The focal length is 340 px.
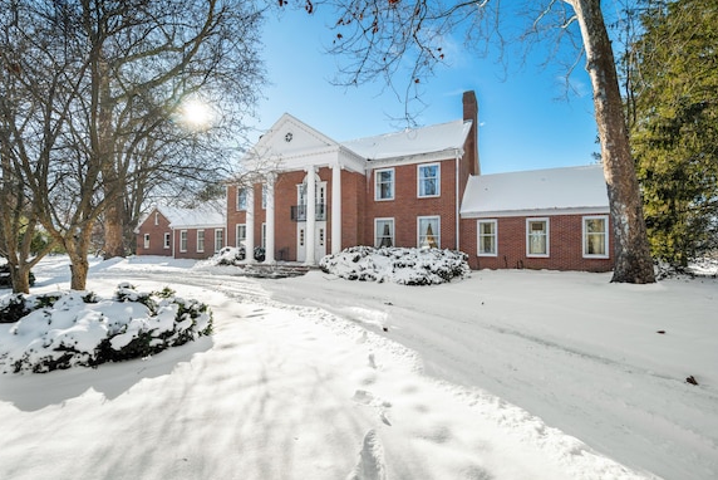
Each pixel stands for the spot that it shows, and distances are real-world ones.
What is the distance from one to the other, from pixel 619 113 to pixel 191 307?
10377 mm

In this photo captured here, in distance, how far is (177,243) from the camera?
1108 inches

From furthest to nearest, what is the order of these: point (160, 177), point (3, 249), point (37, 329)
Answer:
point (3, 249) → point (160, 177) → point (37, 329)

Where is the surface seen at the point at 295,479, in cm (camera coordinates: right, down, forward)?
(-38, 141, 203)

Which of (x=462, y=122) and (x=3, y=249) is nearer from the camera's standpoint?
(x=3, y=249)

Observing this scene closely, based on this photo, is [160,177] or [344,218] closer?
[160,177]

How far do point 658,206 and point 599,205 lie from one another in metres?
3.79

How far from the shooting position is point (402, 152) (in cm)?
1918

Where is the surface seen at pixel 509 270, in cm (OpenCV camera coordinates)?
(691, 139, 1617)

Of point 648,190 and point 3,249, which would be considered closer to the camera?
point 3,249

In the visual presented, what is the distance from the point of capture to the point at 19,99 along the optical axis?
454cm

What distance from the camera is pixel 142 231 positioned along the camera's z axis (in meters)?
31.5

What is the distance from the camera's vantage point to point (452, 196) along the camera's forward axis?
1748cm

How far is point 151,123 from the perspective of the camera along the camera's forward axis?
571 cm

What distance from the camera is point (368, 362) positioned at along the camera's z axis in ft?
13.0

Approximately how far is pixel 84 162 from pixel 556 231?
17448 mm

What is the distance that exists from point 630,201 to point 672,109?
3.74 metres

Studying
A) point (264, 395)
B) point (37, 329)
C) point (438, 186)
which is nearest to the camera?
point (264, 395)

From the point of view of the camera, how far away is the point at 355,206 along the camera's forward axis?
18.4 metres

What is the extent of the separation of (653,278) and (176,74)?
11.3 m

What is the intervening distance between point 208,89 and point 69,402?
6.05m

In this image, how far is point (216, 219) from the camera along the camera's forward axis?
2588cm

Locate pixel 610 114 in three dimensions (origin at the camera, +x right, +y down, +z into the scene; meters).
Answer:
(6.14, -3.07, 8.56)
